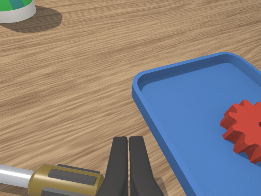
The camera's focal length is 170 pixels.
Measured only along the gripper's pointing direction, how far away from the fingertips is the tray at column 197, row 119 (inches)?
1.8 inches

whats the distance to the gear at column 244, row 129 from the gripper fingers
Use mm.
87 millimeters

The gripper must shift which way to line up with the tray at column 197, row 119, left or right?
Right

